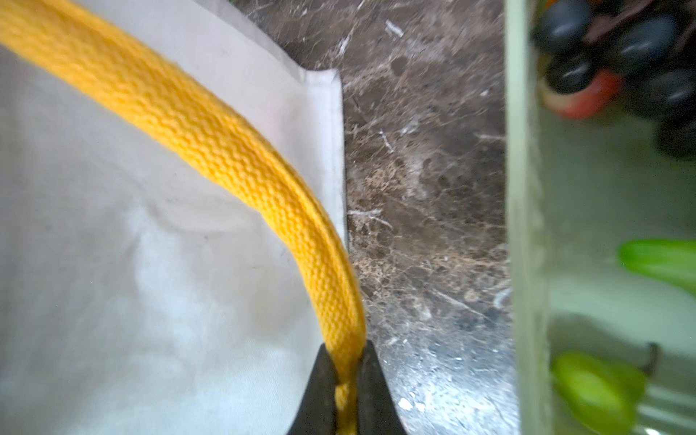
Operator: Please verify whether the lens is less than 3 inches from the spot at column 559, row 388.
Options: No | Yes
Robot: No
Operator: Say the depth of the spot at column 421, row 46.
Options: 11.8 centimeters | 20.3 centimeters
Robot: 20.3 centimeters
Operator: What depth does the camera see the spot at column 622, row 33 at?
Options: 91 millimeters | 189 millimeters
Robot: 91 millimeters
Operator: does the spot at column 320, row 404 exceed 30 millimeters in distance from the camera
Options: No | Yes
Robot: Yes
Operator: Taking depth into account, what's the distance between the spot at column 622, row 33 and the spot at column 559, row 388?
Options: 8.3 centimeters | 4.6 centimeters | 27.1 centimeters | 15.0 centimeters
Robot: 15.0 centimeters
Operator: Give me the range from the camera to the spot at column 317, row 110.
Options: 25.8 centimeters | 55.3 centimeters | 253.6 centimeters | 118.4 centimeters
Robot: 25.8 centimeters
